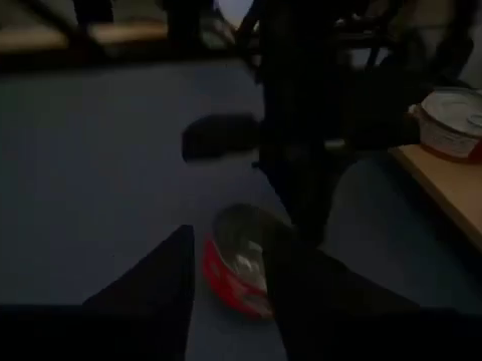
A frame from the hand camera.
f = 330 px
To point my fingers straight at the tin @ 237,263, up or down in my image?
Go down.
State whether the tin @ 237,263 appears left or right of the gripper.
Right.
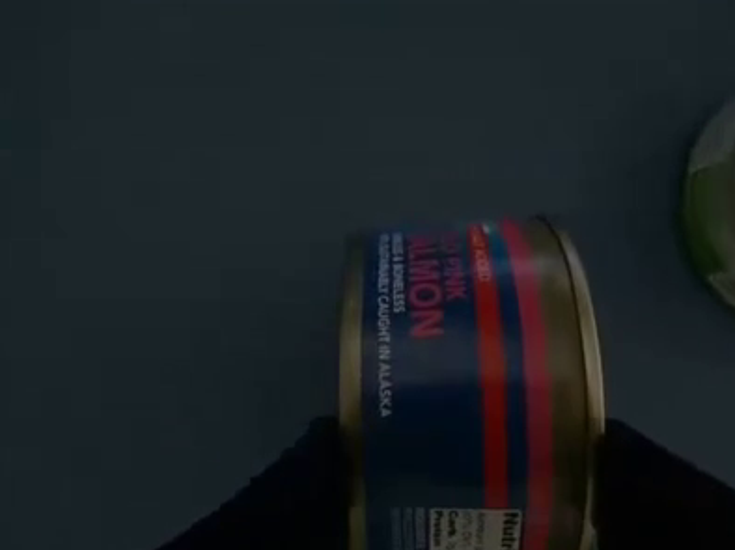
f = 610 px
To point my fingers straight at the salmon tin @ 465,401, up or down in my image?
Go up.
